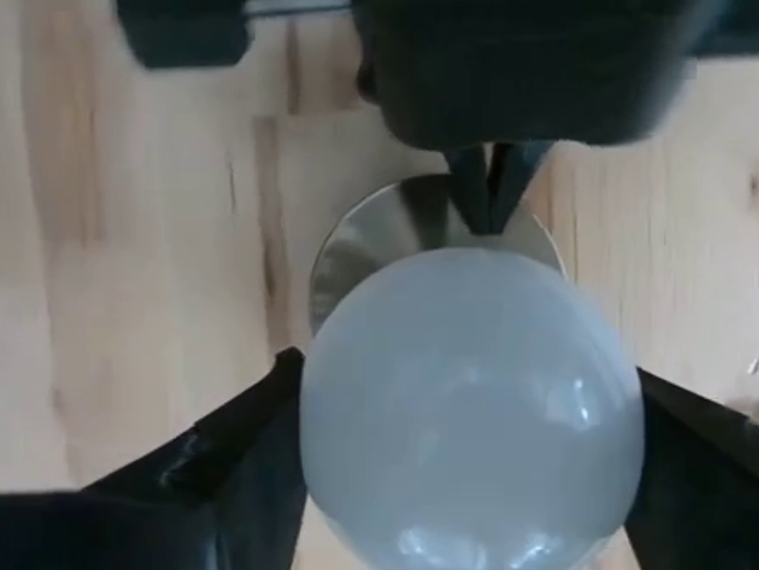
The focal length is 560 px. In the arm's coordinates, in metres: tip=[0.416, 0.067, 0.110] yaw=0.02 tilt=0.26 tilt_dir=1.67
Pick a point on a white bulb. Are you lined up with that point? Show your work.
White bulb: at (471, 399)
Going straight down, the gripper lands at: (454, 379)
Error right in the picture ≈ 0.000 m
Error up in the picture ≈ 0.005 m, ignoring height (the point only appears below the landing spot because of the viewpoint)
Picture right, in the arm's axes = (cos(yaw), sin(yaw)) = (cos(0.02), sin(0.02)) = (1.000, 0.020)
Picture up, in the arm's axes = (-sin(yaw), cos(yaw)) = (-0.020, 1.000)
Move = error right × picture right + error up × picture up = 0.000 × (1.000, 0.020) + 0.005 × (-0.020, 1.000) = (0.000, 0.005) m
Goal = tip + move = (0.416, 0.067) + (0.000, 0.005) = (0.416, 0.072) m
Length of the move = √(0.000² + 0.005²) = 0.005 m
Lined up (within 0.02 m)? 0.005 < 0.02, so yes
